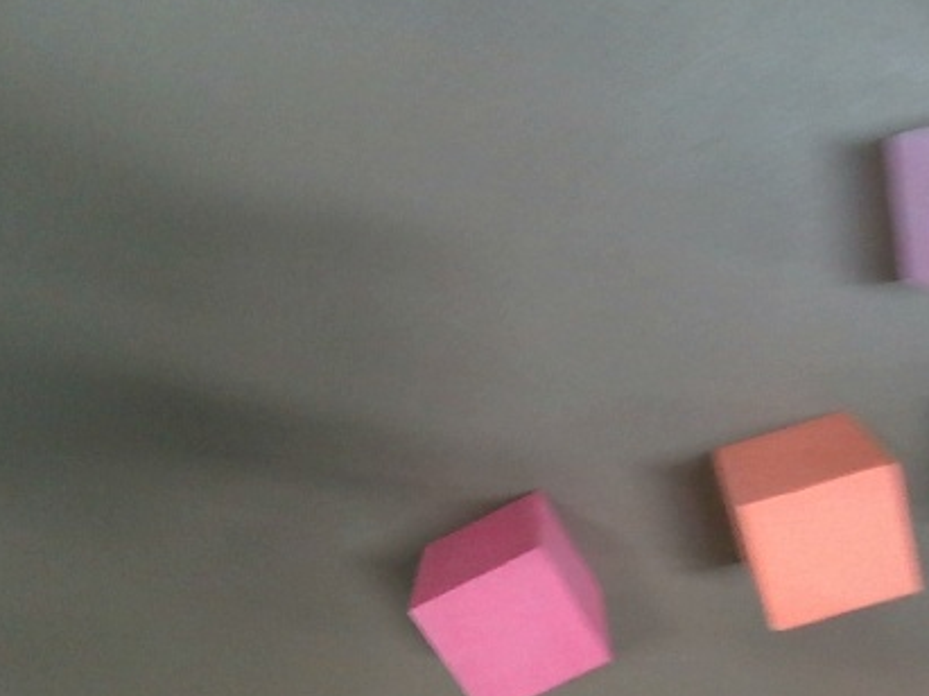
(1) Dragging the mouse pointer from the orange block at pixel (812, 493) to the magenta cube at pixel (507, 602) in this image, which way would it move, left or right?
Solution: left
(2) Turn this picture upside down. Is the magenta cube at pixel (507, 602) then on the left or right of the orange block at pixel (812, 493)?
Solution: right
